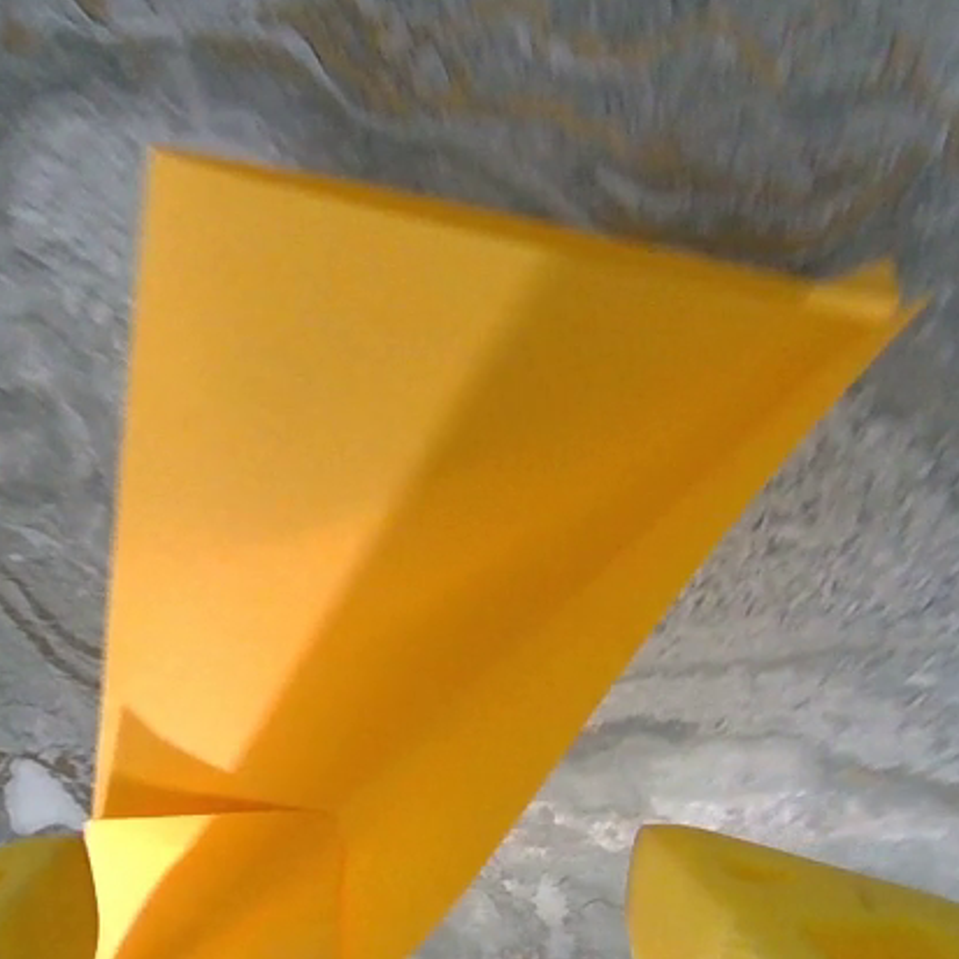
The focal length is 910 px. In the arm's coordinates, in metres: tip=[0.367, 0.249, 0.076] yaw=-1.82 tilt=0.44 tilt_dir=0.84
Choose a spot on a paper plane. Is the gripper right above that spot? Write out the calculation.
Paper plane: pixel (400, 556)
Where the gripper would land: (489, 684)
Gap right in the picture ≈ -0.013 m
Gap up in the picture ≈ 0.022 m
Picture right, in the arm's axes = (cos(yaw), sin(yaw)) = (cos(-1.82), sin(-1.82)) = (-0.247, -0.969)
Picture up, in the arm's axes = (-sin(yaw), cos(yaw)) = (0.969, -0.247)
Move = gap right × picture right + gap up × picture up = -0.013 × (-0.247, -0.969) + 0.022 × (0.969, -0.247) = (0.025, 0.007) m
New position = tip + move = (0.367, 0.249) + (0.025, 0.007) = (0.392, 0.256) m
Distance to move = √(0.025² + 0.007²) = 0.026 m
Lined up (within 0.02 m)? 0.026 ≥ 0.02, so no
